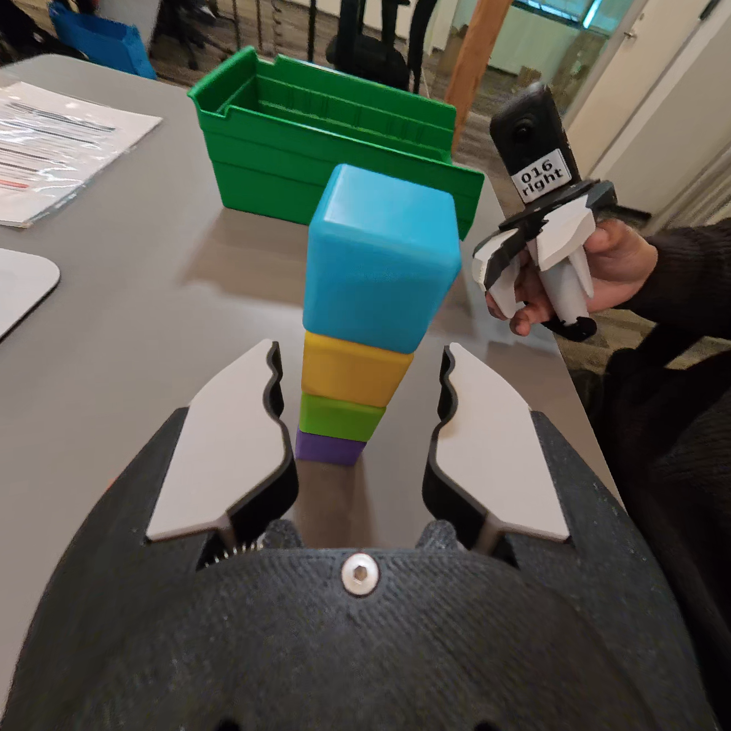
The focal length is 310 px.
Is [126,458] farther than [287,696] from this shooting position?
Yes

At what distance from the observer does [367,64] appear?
1.559 meters

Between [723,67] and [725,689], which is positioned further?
[723,67]

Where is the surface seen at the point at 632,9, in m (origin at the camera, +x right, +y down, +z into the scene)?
(2.151, -2.870, 2.474)

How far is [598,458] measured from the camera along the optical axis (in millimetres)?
259

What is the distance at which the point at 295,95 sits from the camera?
1.368 ft

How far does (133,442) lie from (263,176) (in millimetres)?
278

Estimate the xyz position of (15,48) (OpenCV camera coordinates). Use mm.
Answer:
(-1994, -1805, 1747)

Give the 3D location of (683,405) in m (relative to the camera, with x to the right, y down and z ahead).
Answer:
(0.307, 0.038, 0.296)

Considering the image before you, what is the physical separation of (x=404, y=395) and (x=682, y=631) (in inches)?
8.26

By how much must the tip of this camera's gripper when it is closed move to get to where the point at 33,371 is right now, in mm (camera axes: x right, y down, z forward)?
(-220, 13, 60)

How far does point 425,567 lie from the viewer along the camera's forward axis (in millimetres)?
51

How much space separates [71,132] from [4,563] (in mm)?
477

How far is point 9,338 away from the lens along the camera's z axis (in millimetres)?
214

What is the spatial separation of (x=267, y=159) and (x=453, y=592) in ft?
1.207

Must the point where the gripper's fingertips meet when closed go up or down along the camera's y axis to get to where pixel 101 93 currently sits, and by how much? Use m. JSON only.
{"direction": "up", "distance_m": 0.387}

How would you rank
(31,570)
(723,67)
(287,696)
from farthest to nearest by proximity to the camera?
(723,67) > (31,570) > (287,696)

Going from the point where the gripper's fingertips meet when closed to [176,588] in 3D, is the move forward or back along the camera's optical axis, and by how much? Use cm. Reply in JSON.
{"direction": "back", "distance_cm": 9.6}

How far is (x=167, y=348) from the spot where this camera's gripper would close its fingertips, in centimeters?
17.6

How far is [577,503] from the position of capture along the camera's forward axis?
0.065 metres

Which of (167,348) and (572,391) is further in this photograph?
(572,391)

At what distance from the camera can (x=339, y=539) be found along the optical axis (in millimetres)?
185

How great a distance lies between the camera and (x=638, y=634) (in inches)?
1.84

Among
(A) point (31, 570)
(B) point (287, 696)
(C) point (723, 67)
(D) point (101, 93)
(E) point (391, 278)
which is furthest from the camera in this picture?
(C) point (723, 67)

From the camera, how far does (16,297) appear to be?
0.749 ft

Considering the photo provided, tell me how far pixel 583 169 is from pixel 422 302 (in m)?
3.776

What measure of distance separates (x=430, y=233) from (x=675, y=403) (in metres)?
0.366
